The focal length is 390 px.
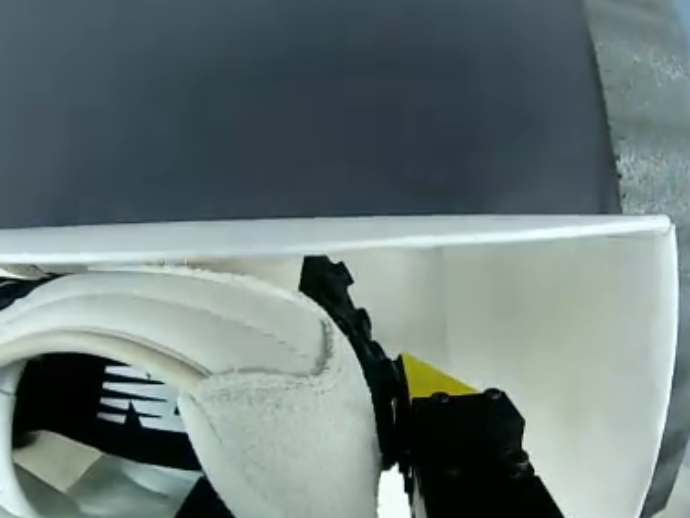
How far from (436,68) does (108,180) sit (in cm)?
18.9

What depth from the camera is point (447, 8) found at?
0.177 meters

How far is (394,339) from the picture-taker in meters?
0.191

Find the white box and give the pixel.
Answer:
[520, 312]

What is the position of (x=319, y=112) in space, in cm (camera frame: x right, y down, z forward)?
(-1.3, -7.2, 18.2)

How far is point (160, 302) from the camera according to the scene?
72 millimetres

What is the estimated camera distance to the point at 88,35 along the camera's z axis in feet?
0.566

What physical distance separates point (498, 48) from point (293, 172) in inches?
5.25

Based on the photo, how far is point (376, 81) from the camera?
0.181 metres

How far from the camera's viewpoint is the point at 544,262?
0.309ft

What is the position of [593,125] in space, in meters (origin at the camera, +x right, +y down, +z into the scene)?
(0.148, -0.076, 0.185)

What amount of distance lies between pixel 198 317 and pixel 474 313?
0.393 ft

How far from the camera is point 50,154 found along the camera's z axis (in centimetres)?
17.9

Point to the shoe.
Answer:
(156,385)

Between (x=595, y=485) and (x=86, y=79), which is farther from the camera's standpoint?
(x=86, y=79)

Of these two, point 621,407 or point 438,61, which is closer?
point 621,407

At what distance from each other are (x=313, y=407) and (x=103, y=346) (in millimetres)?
45

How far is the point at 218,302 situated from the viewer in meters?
0.076

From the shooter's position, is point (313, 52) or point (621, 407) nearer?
point (621, 407)
